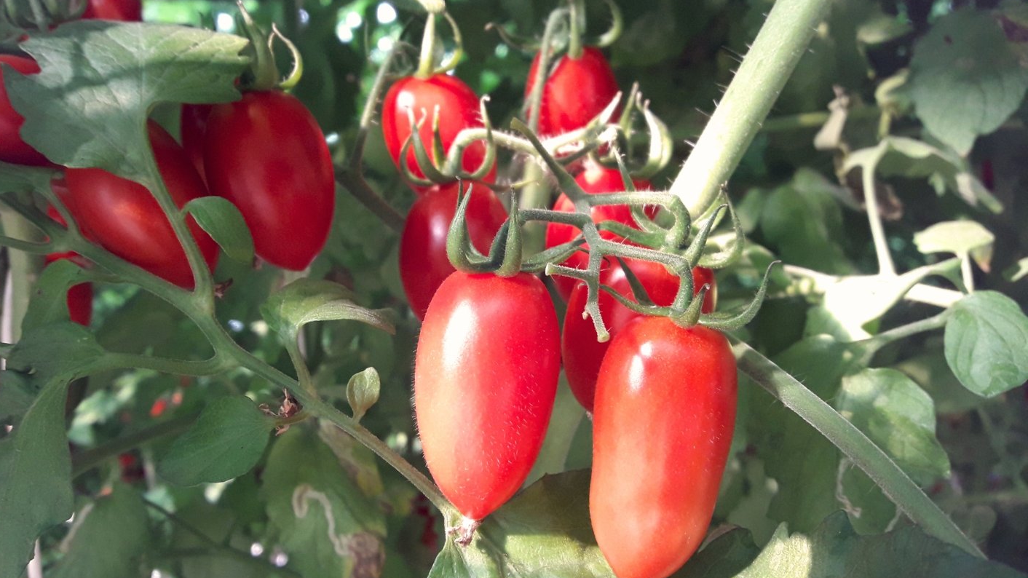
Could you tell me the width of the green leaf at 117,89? 3.3 cm
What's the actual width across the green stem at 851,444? 0.5 cm
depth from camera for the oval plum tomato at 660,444 19.2 cm
